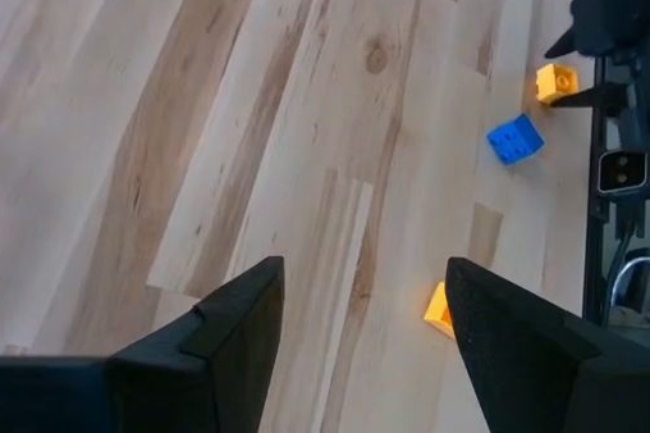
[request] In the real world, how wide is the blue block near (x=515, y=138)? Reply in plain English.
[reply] About 0.036 m, judging by the image.
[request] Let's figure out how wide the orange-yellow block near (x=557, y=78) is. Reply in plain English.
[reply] The orange-yellow block near (x=557, y=78): about 0.038 m.
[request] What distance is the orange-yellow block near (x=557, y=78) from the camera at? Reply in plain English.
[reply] 0.386 m from the camera.
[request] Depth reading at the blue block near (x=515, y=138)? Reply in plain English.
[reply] Around 0.347 m.
